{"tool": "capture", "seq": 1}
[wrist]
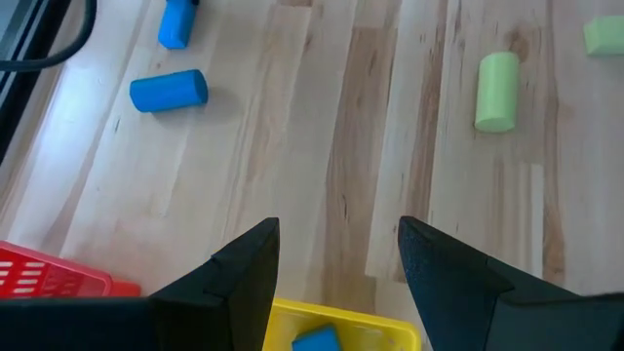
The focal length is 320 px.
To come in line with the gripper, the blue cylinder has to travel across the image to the right.
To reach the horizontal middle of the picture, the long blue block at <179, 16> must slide right.
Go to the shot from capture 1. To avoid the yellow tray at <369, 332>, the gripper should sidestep left.
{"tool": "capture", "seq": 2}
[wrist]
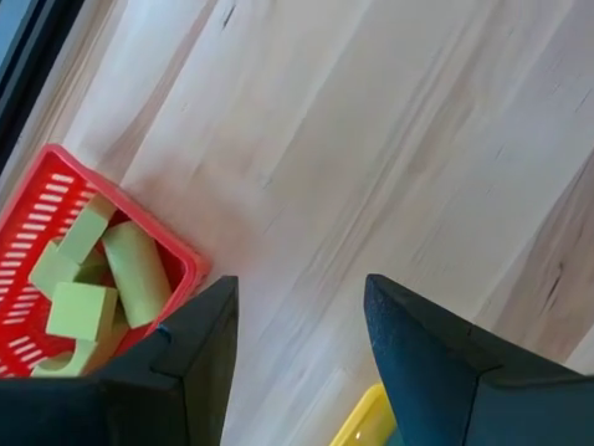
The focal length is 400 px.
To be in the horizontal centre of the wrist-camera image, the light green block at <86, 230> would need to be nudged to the right.
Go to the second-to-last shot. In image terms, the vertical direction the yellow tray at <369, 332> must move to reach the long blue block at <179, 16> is up.
